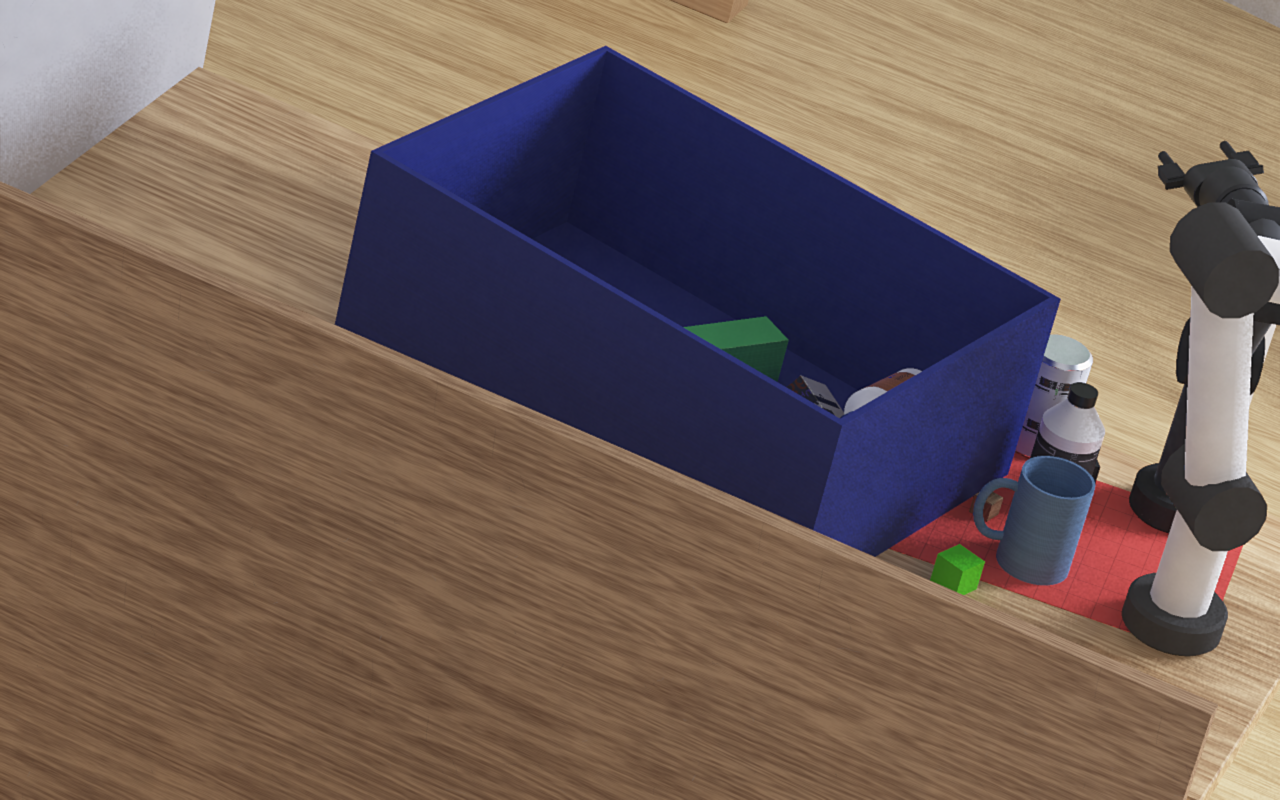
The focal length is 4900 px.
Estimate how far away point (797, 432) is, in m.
4.76
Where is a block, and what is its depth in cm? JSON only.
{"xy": [957, 570], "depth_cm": 490.0}
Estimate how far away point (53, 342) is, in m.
4.80
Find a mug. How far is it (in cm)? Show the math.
Pixel: (1040, 519)
Opposite edges: (1010, 574), (1047, 456)
Size in the image = sqrt((1047 - 1010)**2 + (574 - 456)**2) = 124 px
Actual size ~ 12.5 cm
Depth = focal length * actual size / size in the image = 4900 * 12.5 / 124 = 494.0 cm
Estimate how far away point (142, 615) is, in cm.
490.5
